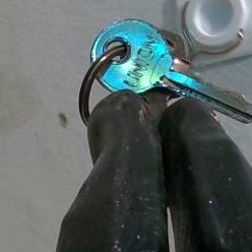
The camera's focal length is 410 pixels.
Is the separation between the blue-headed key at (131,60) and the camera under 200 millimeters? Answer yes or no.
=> Yes
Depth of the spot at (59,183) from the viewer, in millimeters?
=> 269 millimeters
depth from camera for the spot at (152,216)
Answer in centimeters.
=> 6.3 centimeters
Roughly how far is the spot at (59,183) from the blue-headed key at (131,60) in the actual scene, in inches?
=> 7.0 inches
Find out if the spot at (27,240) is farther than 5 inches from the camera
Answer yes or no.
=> Yes
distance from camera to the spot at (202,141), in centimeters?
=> 7.6 centimeters
